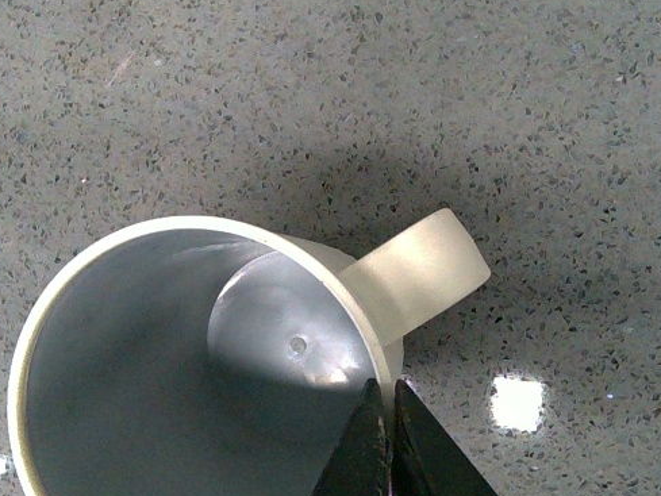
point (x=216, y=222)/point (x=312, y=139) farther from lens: Point (x=312, y=139).
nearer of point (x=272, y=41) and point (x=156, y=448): Point (x=156, y=448).
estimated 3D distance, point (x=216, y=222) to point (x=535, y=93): 135mm.
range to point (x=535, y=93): 188mm.
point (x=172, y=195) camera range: 214mm.
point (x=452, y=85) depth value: 194mm.
